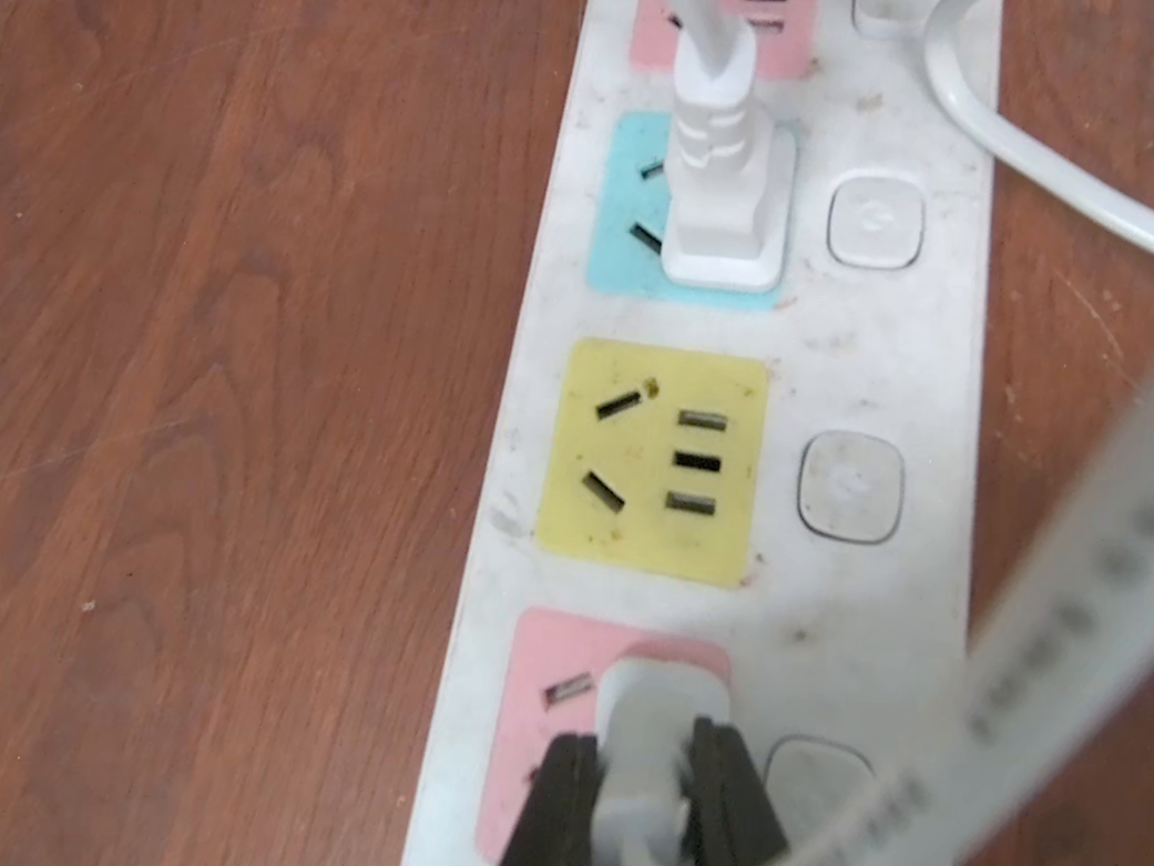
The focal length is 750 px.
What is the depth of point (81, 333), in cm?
18.1
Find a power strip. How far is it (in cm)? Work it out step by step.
Pixel: (725, 506)
Edge pixels: (515, 344), (976, 445)
Size in pixels = sqrt((976 - 515)**2 + (445 - 344)**2) = 472 px
Physical size ~ 7.8 cm
Depth = focal length * physical size / size in pixels = 750 * 7.8 / 472 = 12.4 cm
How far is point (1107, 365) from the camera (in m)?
0.14
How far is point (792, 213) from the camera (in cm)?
13.2
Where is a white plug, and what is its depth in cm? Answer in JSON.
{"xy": [733, 159], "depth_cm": 11.2}
